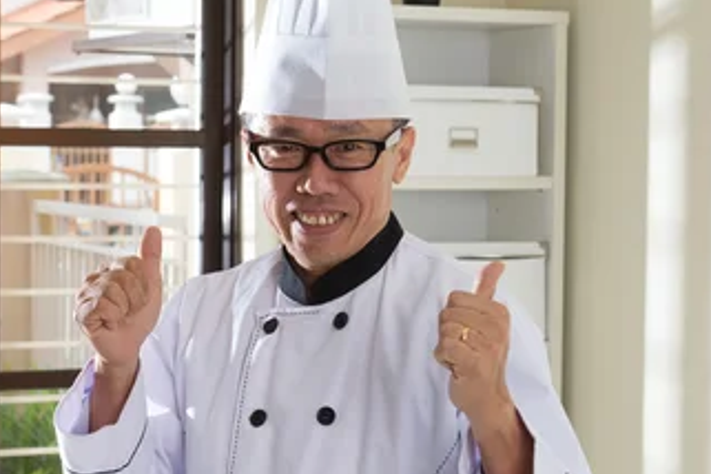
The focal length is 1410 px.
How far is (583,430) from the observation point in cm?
272

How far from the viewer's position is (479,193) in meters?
2.99

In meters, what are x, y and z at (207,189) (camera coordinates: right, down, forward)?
(-0.31, -0.10, 2.95)

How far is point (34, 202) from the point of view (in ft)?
9.92

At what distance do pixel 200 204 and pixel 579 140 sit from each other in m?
0.79

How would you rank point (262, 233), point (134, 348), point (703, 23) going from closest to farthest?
point (134, 348) < point (703, 23) < point (262, 233)

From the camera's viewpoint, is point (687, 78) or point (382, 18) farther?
point (687, 78)

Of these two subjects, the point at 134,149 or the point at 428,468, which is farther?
the point at 134,149

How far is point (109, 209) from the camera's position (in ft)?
9.91

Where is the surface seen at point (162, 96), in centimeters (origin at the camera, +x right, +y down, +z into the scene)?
(-41, -30, 301)

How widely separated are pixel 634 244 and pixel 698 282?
9.2 inches

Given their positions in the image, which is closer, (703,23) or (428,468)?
(428,468)

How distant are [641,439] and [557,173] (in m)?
0.55

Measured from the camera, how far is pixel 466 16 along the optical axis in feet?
9.00

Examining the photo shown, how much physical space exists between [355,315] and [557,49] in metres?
1.23

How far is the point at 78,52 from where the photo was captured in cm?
299

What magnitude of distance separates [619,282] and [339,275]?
3.48 feet

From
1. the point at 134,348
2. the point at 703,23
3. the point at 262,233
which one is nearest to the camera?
the point at 134,348

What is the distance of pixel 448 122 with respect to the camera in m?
2.72

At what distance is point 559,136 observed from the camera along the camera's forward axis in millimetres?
2745

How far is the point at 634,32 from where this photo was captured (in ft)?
8.36

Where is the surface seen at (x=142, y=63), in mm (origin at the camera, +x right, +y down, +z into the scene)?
(-457, -374, 3009)

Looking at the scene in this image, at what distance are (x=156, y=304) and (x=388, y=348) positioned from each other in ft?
0.91
